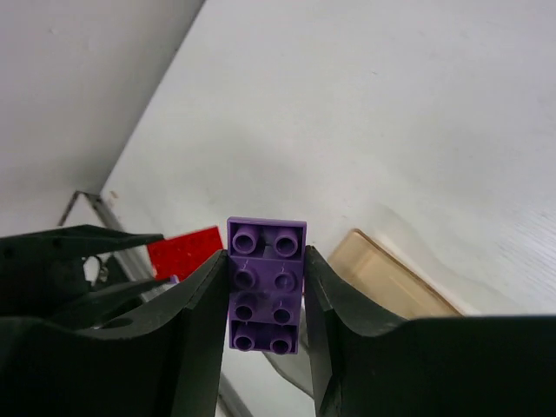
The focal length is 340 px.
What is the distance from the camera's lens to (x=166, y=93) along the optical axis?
63.8cm

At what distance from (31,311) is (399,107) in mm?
392

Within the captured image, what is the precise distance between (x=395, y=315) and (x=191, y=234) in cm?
24.7

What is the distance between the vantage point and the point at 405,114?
378 millimetres

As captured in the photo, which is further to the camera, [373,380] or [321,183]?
[321,183]

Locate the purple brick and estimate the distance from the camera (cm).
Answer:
(266, 287), 14.1 cm

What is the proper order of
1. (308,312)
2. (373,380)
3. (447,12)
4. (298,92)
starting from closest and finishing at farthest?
(373,380) → (308,312) → (447,12) → (298,92)

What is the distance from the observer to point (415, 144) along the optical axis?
0.366m

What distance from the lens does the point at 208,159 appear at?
541mm

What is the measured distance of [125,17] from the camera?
0.639 m

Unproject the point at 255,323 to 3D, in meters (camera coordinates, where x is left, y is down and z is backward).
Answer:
(0.011, 0.050, -0.152)

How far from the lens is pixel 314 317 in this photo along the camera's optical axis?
10.0 centimetres

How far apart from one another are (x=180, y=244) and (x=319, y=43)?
0.333m

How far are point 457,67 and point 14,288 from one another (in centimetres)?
44.0

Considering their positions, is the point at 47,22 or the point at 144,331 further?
the point at 47,22

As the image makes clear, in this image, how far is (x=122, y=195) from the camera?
656mm

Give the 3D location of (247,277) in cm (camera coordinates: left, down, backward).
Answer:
(1.3, 2.7, -14.1)

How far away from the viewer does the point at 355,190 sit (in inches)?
15.54
